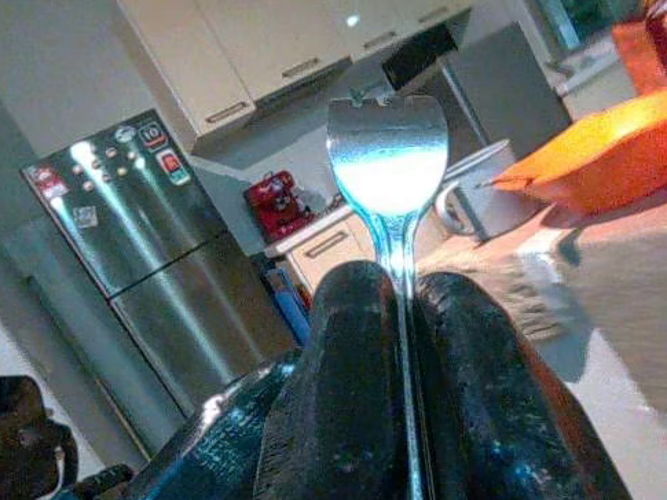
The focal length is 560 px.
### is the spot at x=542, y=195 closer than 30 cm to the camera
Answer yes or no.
no

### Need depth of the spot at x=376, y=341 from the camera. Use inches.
2.7 in

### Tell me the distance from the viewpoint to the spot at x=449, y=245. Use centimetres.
58.6 cm

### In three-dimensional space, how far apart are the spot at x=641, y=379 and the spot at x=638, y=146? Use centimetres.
17.5 cm

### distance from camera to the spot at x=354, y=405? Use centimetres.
6.1 cm

